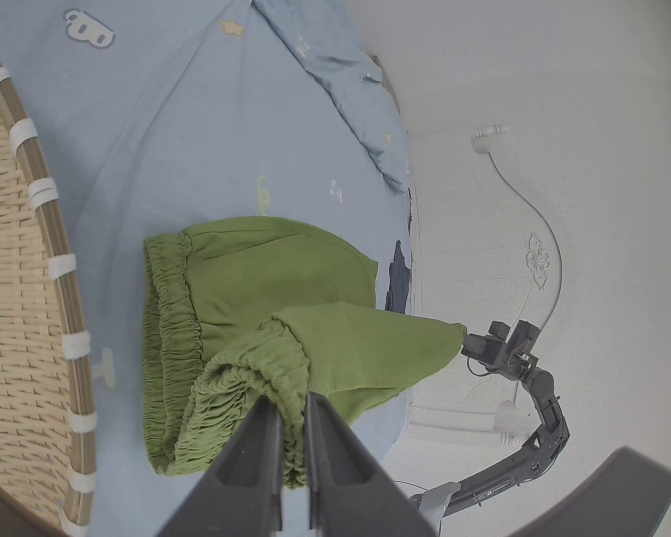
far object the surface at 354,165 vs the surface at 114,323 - The surface at 354,165
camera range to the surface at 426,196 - 114.9 cm
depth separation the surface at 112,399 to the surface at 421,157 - 110.9 cm
